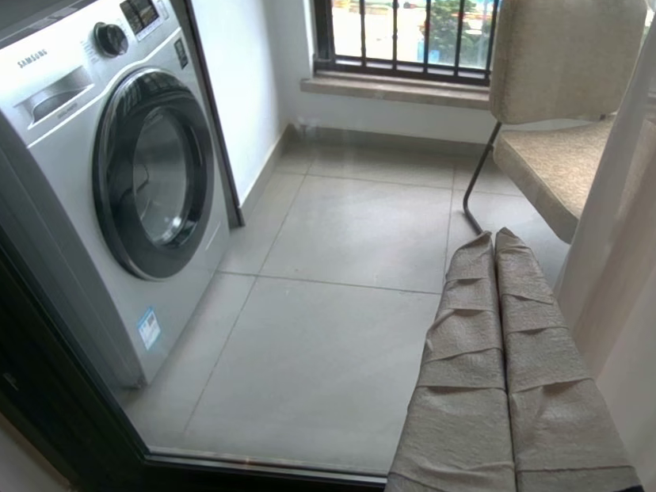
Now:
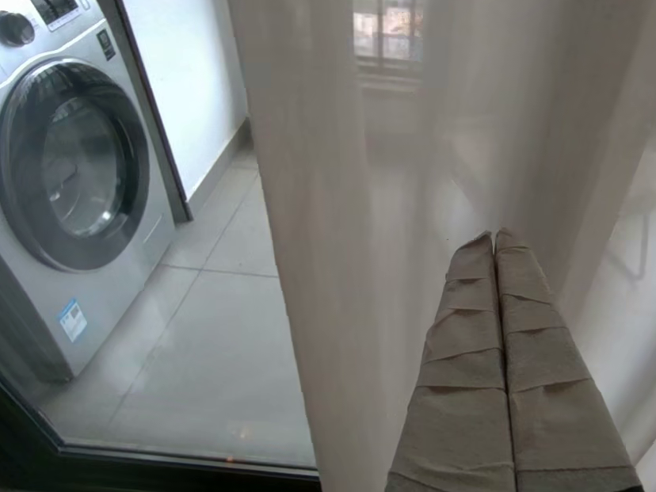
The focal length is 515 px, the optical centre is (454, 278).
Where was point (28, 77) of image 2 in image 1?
[121, 87]
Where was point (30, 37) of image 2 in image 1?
[125, 48]
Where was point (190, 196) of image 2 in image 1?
[243, 201]
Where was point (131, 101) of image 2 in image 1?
[200, 107]
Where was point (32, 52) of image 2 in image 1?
[123, 63]
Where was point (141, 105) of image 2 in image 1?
[206, 111]
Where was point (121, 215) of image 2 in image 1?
[189, 222]
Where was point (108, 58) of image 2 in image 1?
[182, 66]
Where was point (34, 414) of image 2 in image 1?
[126, 423]
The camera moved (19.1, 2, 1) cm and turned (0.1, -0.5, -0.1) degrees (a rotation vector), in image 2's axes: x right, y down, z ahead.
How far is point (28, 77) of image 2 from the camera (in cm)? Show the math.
In image 1: (121, 87)
Lens distortion: too large to triangulate
Estimated depth ~ 100.6 cm
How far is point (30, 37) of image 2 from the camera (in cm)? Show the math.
In image 1: (125, 48)
Lens distortion: too large to triangulate
Estimated depth ~ 101.1 cm
